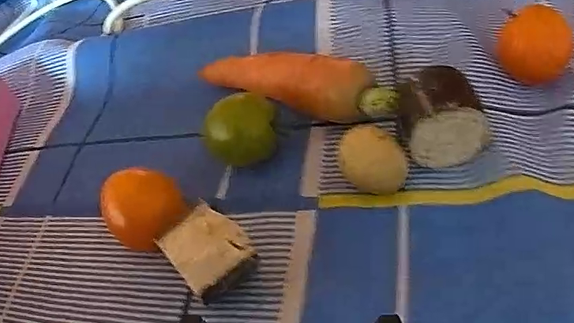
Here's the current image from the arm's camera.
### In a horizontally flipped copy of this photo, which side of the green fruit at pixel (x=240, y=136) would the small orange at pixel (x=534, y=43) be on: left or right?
left

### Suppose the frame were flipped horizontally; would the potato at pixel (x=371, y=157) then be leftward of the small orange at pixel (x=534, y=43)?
no

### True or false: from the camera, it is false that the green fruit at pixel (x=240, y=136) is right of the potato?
true

